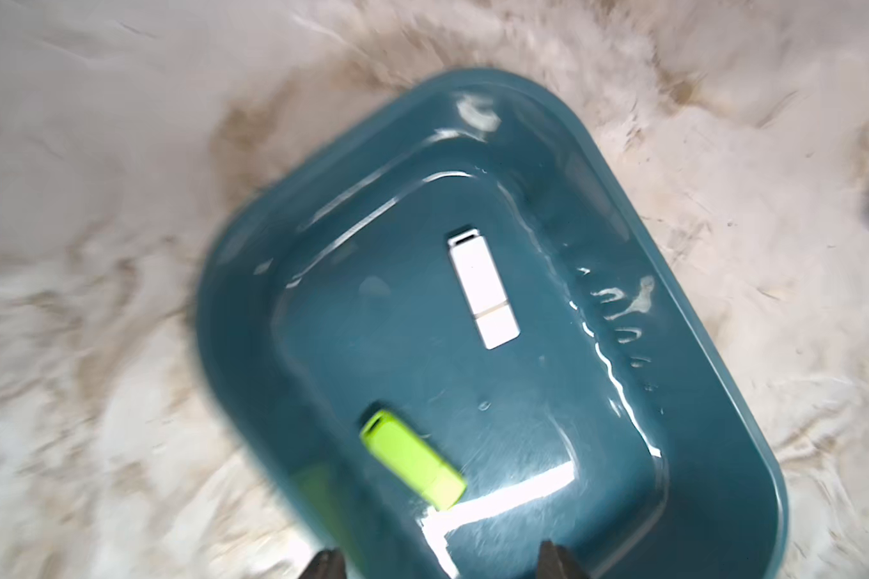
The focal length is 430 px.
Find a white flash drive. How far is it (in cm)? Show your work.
Position in the image: (467, 245)
Edges: (461, 233), (503, 342)
Span in pixels = √((503 - 461)² + (342 - 233)²) = 117 px
Real span ≈ 5.6 cm
Distance = focal length · real span / span in pixels = 430 · 5.6 / 117 = 20.6 cm
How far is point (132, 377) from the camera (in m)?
0.20
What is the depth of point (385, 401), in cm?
21.5
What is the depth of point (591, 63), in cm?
22.9
